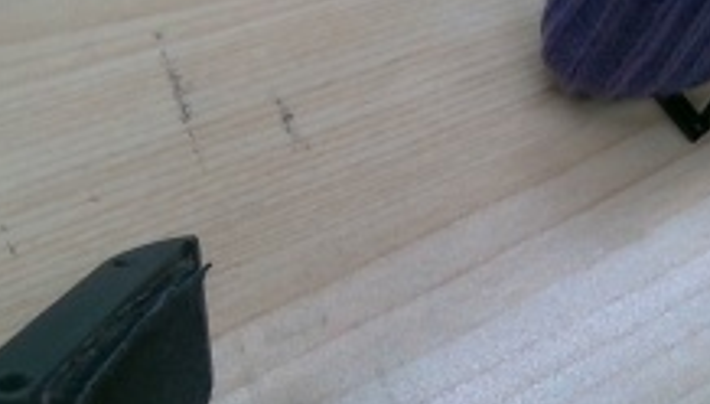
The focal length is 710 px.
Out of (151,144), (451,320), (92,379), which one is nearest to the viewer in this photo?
(92,379)

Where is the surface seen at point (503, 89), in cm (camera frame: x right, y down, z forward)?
(3.5, -2.7, 16.6)

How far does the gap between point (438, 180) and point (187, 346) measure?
0.267 ft

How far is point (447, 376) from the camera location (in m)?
0.134

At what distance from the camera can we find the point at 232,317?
0.474ft

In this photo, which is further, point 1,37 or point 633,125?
point 1,37

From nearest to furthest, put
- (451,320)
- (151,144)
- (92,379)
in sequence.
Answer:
1. (92,379)
2. (451,320)
3. (151,144)

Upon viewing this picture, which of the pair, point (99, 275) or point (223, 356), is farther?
point (223, 356)

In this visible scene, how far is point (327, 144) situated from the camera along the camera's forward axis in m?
0.162

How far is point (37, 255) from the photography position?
155 mm

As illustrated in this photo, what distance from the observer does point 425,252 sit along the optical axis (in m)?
0.147

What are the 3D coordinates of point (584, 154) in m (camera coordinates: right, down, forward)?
(0.052, -0.011, 0.155)

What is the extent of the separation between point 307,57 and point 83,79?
0.054m

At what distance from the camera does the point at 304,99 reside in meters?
0.169

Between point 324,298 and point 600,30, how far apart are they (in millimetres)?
76

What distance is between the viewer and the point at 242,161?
162mm

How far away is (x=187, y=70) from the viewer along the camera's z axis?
176 millimetres

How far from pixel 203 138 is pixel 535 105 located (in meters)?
0.077

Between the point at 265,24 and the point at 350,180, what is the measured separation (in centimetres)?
5.1

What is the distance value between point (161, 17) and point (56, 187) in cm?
5.1

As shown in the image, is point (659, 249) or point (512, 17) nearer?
point (659, 249)

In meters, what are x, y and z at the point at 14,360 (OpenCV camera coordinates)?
(-0.031, 0.014, 0.067)

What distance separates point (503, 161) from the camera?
6.15 inches
